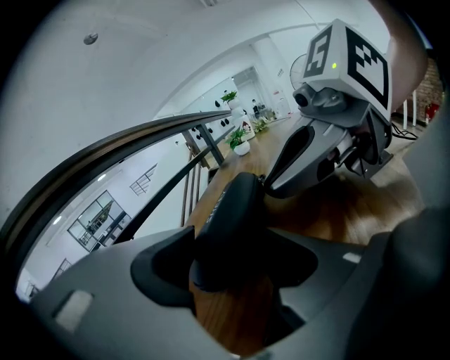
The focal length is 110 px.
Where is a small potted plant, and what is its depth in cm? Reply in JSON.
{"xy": [240, 146], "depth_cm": 38.1}
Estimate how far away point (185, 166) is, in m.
0.439
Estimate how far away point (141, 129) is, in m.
0.269
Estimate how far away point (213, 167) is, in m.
2.824
